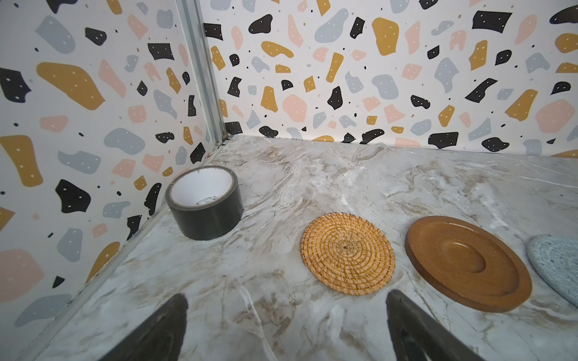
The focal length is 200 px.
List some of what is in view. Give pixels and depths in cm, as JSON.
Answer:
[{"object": "rattan coaster", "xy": [347, 253], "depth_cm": 23.7}]

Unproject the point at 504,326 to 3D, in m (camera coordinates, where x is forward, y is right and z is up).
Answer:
(0.182, 0.198, -0.115)

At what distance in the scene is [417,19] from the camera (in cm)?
35.0

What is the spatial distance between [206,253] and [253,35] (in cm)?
39.8

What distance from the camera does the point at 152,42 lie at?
0.339 meters

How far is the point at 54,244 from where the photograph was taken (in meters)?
0.239

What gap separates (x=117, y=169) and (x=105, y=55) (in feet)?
0.474

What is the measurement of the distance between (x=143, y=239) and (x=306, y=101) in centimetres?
39.4

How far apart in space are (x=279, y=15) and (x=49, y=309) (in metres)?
0.533

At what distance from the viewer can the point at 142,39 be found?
12.66 inches

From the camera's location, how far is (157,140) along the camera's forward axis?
1.208 feet

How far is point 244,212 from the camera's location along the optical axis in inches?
11.79

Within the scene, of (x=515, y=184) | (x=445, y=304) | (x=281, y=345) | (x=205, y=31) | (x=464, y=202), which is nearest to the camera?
(x=281, y=345)

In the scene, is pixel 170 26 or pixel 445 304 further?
pixel 170 26

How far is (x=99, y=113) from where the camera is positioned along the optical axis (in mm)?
275

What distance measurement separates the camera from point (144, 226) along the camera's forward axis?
355 millimetres

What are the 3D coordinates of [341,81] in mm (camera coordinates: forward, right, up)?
(425, 118, 214)

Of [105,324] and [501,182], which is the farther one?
[501,182]
